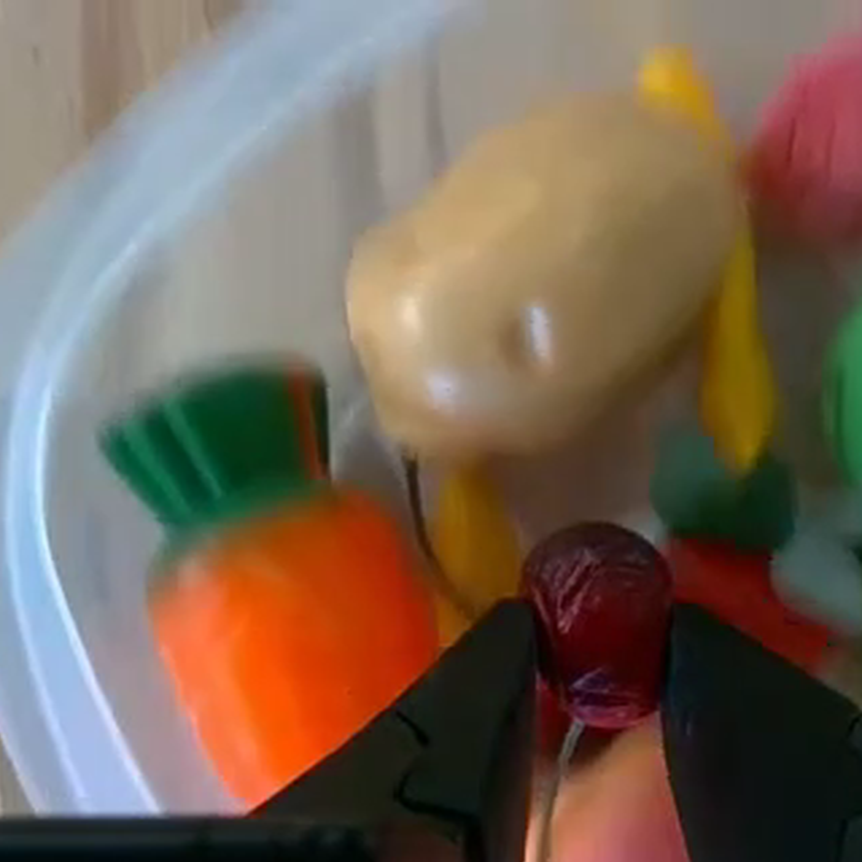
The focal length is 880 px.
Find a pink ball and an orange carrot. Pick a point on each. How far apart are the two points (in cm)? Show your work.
Pink ball: at (849, 122), depth: about 12.7 cm
Orange carrot: at (278, 607), depth: about 12.4 cm
Offset in the image plane: about 10.9 cm
Depth offset = 12.7 - 12.4 = 0.3 cm
Distance = sqrt(offset in the image plane^2 + depth offset^2) = sqrt(10.9^2 + 0.3^2) = 10.9 cm
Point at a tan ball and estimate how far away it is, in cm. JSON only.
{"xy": [540, 284], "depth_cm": 11.6}
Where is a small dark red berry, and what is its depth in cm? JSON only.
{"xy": [596, 610], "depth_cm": 9.8}
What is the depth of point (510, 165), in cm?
11.8
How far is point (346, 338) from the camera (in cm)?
16.6
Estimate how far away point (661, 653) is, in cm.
10.0
